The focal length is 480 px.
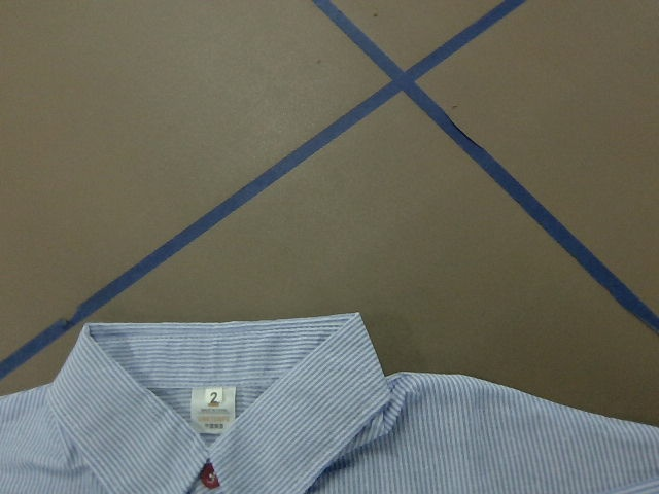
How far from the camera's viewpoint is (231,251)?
29.3cm

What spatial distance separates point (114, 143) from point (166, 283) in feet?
0.372

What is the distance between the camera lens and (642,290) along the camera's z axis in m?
0.256

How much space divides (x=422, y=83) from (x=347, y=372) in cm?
19.5

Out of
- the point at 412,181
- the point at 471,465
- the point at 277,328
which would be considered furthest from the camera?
the point at 412,181

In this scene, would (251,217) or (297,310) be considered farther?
(251,217)

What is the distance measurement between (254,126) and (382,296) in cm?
14.6

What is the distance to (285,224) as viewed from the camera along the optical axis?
0.968ft

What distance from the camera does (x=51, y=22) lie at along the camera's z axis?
1.243ft

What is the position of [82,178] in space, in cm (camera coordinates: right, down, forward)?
(-16.8, -4.5, 32.3)

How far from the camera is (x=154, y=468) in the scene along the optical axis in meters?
0.246

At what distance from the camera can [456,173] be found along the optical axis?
29.3 centimetres

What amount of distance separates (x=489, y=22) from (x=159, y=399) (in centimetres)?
32.1

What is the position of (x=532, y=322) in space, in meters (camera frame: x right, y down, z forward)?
(0.109, 0.042, 0.258)

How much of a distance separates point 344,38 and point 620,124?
189mm

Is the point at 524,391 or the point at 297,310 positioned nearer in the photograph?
the point at 524,391

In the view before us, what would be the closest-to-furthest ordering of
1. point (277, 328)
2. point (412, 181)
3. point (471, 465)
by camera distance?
point (471, 465), point (277, 328), point (412, 181)

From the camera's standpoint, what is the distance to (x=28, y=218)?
1.038 feet

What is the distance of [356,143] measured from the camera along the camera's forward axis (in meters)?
0.309

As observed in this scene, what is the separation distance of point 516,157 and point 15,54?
0.382 meters

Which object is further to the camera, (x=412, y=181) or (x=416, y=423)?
(x=412, y=181)

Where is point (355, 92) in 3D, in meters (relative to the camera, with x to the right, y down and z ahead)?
(0.017, -0.104, 0.322)

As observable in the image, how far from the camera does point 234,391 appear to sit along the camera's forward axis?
0.259 meters
